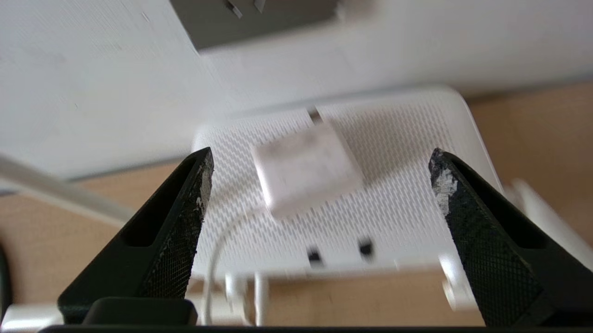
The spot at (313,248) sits 18 centimetres from the camera.
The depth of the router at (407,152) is 20 centimetres.
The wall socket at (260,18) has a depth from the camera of 14 centimetres.
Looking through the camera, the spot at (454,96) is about 22 centimetres away.
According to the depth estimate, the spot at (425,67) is 19 centimetres from the camera.
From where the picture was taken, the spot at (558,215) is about 20 centimetres away.
